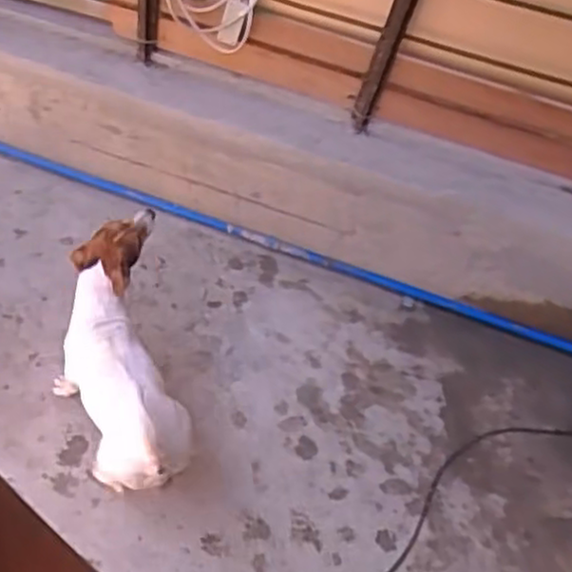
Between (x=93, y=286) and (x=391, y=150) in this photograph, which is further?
(x=391, y=150)

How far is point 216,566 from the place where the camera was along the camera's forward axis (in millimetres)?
1448

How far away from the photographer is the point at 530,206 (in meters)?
1.53

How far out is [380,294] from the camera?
1819 mm

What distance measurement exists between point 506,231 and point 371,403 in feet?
1.57

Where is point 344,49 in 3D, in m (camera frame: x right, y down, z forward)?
(0.119, -0.483, 1.435)

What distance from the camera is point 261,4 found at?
4.580 feet

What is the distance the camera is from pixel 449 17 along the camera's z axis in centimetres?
130.8

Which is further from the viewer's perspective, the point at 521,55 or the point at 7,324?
the point at 7,324

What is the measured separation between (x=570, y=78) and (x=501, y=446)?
0.79 meters

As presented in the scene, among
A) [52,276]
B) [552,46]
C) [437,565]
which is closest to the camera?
[552,46]

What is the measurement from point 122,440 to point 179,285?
528 mm

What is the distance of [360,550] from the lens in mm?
1514

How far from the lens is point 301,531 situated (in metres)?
1.51

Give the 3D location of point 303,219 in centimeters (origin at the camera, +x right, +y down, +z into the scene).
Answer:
(3.9, -16.3, 172.3)

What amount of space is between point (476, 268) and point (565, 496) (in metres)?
0.49

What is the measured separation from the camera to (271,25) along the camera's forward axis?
1.43 meters

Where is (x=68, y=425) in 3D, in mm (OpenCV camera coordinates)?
(-462, 292, 1520)

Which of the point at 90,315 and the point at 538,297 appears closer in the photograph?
the point at 90,315

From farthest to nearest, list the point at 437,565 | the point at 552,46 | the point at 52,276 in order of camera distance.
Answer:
the point at 52,276
the point at 437,565
the point at 552,46

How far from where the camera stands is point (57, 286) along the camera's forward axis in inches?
65.54

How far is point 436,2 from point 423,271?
0.67 metres

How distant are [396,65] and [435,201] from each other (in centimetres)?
31.5
